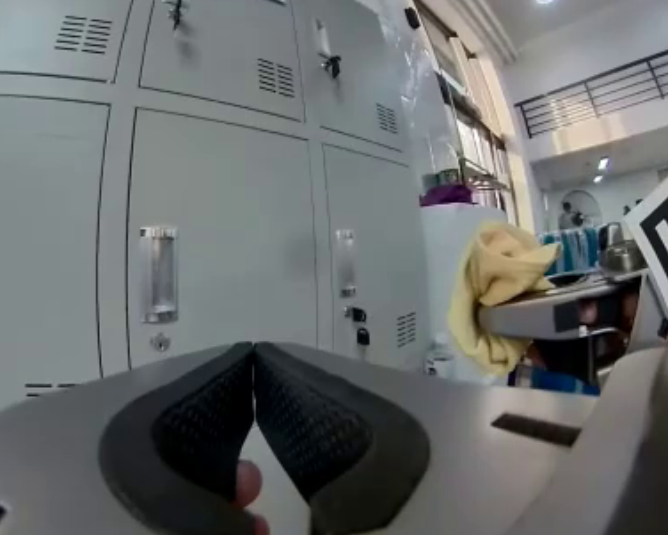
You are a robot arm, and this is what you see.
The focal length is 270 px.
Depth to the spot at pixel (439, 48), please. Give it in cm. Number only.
345.4
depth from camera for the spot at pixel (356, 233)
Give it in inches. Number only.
18.5
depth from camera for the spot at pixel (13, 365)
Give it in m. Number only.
0.144
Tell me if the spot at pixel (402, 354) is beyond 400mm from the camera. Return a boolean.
true
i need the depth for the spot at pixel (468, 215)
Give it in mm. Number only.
614
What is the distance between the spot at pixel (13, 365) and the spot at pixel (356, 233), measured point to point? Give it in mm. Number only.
502
